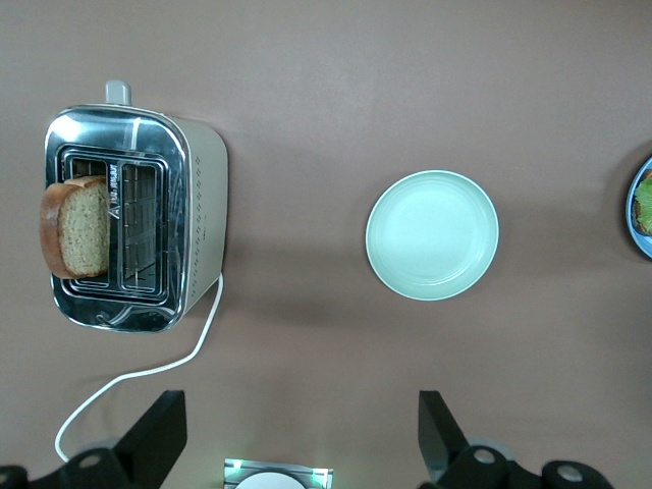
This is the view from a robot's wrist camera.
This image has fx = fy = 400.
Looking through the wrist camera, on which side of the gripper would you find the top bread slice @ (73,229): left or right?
Left

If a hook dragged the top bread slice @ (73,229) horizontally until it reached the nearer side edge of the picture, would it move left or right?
Left

